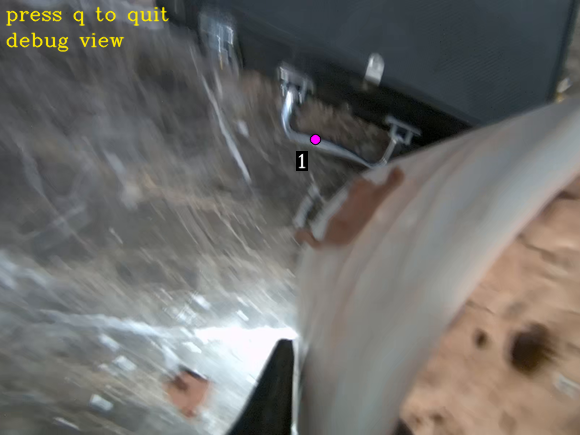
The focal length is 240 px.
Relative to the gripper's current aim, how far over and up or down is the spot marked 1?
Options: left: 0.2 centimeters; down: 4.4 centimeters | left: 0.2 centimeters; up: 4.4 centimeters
left: 0.2 centimeters; up: 4.4 centimeters
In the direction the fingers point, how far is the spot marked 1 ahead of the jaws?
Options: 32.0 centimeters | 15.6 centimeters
15.6 centimeters
